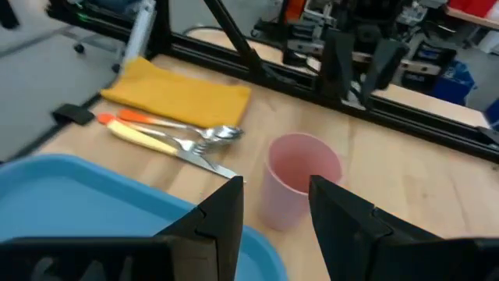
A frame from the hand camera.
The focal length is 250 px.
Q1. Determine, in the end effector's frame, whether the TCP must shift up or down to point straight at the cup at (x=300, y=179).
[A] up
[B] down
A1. [B] down

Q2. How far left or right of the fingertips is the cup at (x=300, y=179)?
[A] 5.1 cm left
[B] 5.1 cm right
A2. [B] 5.1 cm right

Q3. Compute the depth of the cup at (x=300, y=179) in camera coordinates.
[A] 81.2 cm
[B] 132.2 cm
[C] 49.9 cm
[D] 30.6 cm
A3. [D] 30.6 cm

